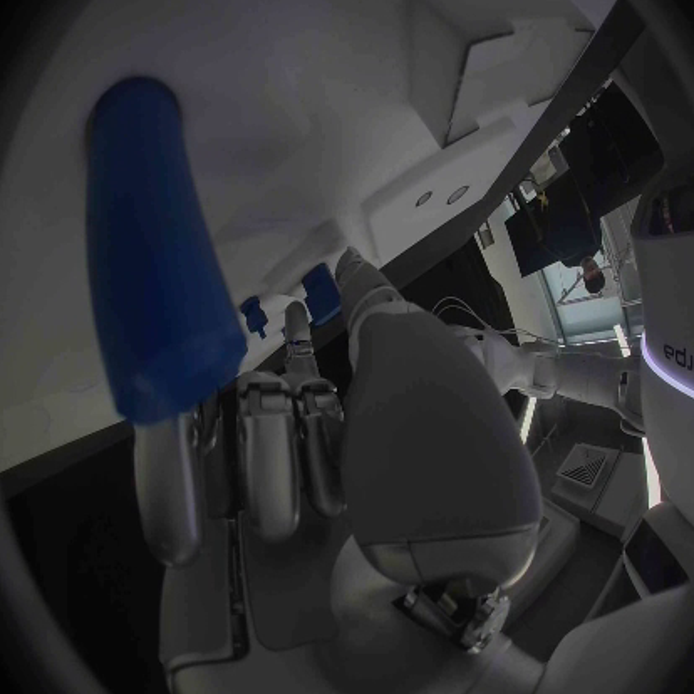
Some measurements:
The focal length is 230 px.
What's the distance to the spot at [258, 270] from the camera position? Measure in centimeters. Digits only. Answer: 11.4
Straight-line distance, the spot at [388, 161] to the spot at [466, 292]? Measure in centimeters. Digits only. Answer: 163.4
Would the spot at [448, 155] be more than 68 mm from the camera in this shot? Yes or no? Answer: Yes
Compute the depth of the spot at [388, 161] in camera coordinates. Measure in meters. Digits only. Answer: 0.094
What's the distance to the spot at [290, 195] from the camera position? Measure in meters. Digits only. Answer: 0.079
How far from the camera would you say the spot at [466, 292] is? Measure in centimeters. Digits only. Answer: 147.3
